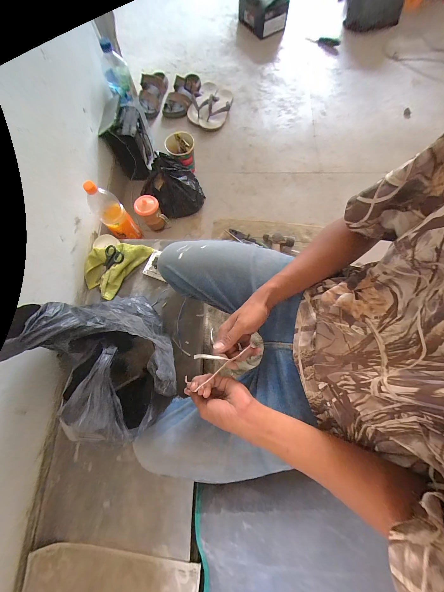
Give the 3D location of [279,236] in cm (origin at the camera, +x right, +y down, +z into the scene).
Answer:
(20.4, -21.1, 75.9)

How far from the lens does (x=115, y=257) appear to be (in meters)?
0.647

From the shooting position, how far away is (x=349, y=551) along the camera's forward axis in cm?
42.2

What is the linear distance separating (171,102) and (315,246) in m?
0.978

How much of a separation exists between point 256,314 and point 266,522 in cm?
45.3

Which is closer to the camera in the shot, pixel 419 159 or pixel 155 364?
pixel 419 159

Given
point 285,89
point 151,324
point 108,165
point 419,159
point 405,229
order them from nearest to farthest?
point 419,159 < point 405,229 < point 151,324 < point 108,165 < point 285,89

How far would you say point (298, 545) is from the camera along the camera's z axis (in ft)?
1.398

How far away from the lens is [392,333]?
29.5 centimetres

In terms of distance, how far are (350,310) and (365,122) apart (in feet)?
3.384

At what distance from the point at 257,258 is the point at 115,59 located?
80.7 centimetres

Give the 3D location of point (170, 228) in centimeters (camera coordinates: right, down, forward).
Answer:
(-19.7, -25.6, 81.5)

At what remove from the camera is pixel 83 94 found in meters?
0.603

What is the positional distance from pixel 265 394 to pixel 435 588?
0.822 ft

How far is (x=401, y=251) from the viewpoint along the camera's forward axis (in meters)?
0.260

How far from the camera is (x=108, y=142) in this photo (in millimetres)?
711

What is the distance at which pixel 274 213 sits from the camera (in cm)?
83.8

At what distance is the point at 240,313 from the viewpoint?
0.360 m

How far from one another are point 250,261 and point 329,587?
0.661 meters

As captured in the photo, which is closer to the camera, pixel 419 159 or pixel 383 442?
pixel 419 159

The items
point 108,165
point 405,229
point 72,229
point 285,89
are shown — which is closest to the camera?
point 405,229

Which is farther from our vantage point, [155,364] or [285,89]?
[285,89]

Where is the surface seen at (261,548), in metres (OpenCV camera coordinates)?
(0.078, 0.507, 0.429)
